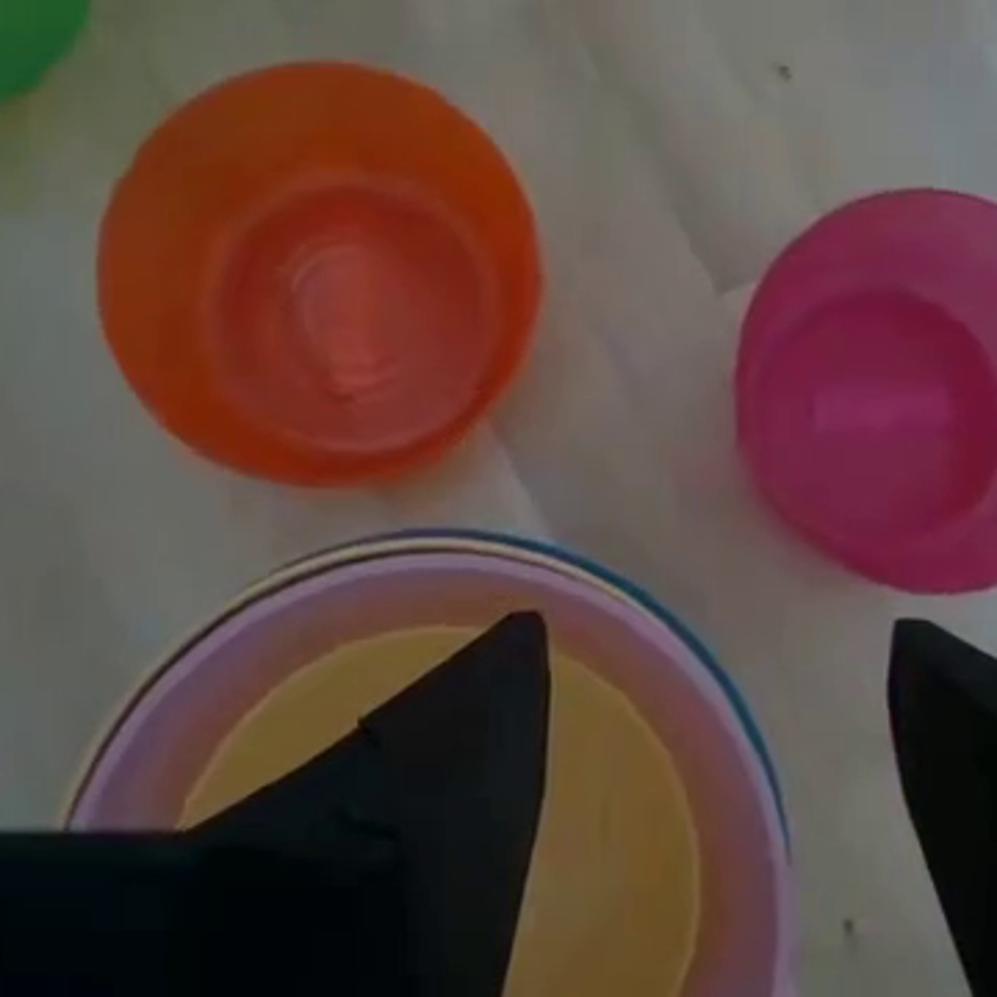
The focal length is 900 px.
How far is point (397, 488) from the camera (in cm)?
28.5
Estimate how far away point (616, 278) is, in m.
0.297
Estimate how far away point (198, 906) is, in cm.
3.7
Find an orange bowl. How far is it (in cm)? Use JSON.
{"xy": [325, 272], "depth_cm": 28.5}
